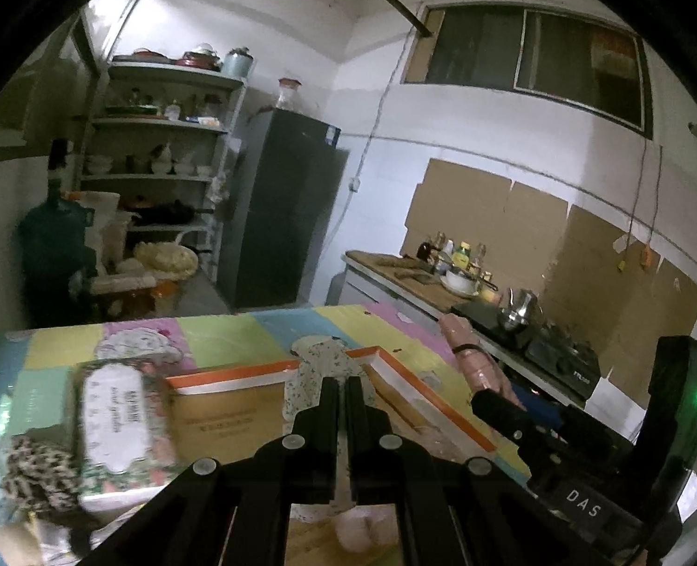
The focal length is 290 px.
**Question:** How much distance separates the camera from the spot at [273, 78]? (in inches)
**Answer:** The depth is 74.2in.

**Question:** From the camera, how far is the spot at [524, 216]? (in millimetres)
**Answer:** I'd estimate 1237mm.

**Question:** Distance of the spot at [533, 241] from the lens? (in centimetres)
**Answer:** It's about 120.7cm away.

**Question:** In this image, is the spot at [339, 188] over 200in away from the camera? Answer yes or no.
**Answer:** No

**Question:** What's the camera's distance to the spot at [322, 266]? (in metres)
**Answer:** The spot at [322, 266] sits about 2.380m away.

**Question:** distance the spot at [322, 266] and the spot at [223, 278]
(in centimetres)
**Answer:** They're about 82.2cm apart.

